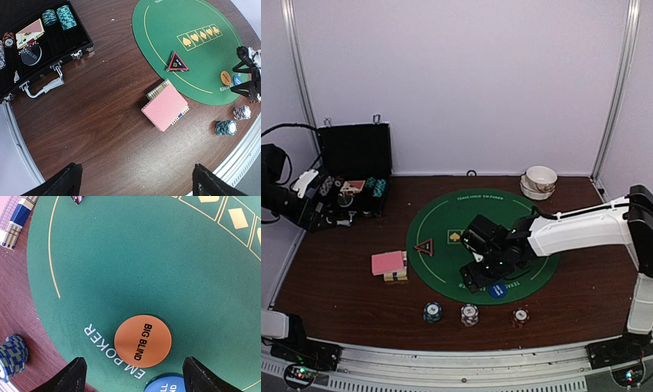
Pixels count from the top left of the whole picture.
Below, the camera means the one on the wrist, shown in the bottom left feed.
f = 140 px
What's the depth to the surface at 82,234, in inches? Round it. 5 in
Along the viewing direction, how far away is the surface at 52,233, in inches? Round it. 5 in
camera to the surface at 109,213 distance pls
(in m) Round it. 0.12 m
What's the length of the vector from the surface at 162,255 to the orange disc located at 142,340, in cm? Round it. 7 cm
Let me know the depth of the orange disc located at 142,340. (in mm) 112 mm
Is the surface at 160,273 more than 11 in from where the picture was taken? no
